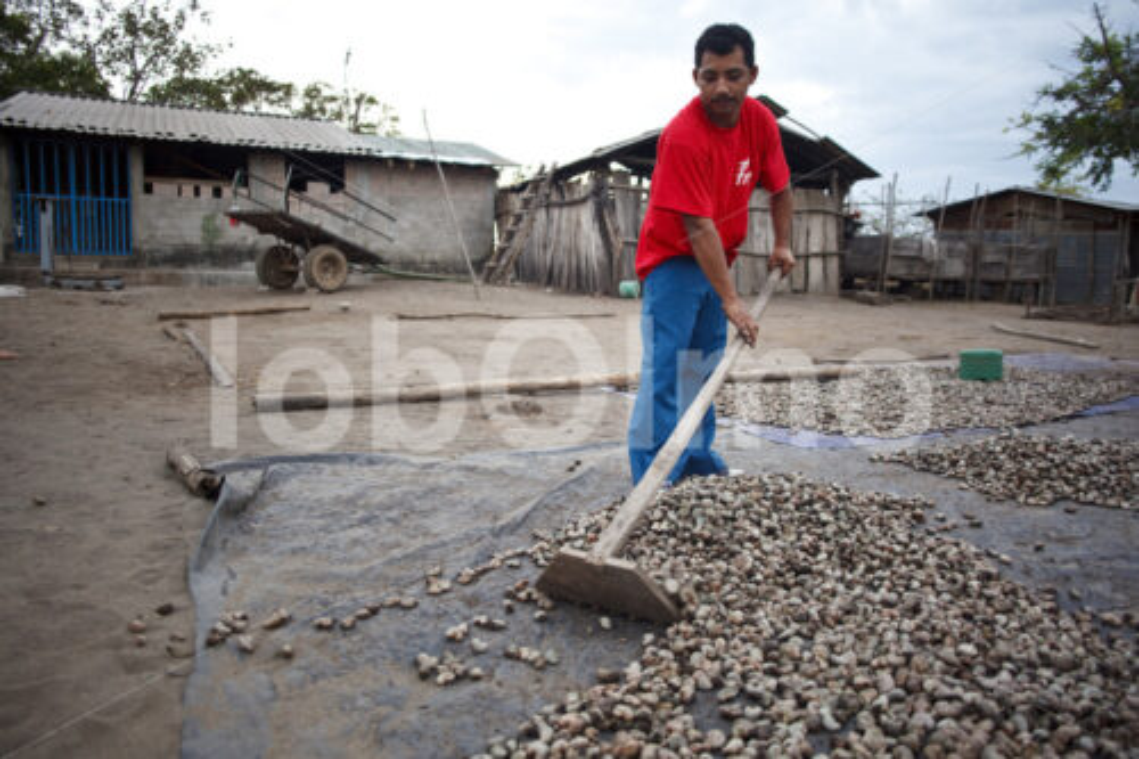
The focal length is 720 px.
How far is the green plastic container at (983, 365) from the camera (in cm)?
513.3
